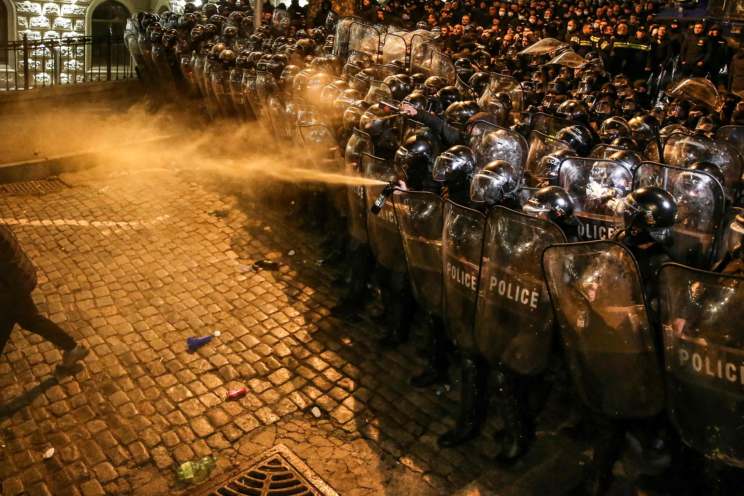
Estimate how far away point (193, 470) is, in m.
4.102
